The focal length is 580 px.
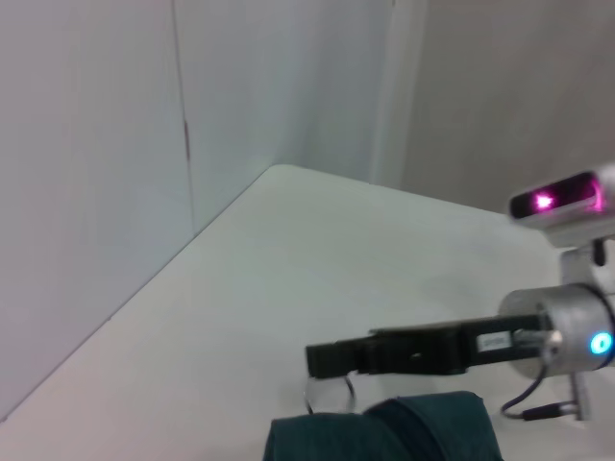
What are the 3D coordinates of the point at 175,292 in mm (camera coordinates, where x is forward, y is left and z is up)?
(617, 133, -63)

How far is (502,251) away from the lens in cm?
70.7

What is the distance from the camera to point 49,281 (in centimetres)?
48.1

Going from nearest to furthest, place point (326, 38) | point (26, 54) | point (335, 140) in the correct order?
point (26, 54) < point (326, 38) < point (335, 140)

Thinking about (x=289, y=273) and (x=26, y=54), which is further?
(x=289, y=273)

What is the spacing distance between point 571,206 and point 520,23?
98.0 cm

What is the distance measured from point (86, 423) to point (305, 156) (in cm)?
55.5

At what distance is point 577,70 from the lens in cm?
123.8

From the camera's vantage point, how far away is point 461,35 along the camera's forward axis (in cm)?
129.3

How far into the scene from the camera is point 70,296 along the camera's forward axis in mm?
512

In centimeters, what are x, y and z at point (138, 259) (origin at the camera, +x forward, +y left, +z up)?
(59.3, 16.5, -2.7)

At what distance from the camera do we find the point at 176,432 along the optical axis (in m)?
0.480

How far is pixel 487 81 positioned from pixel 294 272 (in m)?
0.875

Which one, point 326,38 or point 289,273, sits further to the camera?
point 326,38

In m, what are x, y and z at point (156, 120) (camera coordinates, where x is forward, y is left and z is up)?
(0.542, 0.134, 0.104)

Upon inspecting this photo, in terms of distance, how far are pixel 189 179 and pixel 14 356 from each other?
0.819 ft

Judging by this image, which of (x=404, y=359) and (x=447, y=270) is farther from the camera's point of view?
(x=447, y=270)

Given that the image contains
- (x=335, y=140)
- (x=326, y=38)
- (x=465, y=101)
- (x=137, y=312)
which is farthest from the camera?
(x=465, y=101)

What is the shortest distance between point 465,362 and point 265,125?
1.571 feet

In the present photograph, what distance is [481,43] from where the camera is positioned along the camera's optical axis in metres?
1.286

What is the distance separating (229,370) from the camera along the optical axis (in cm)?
53.6

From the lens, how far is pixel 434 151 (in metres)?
1.448

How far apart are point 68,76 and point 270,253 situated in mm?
318
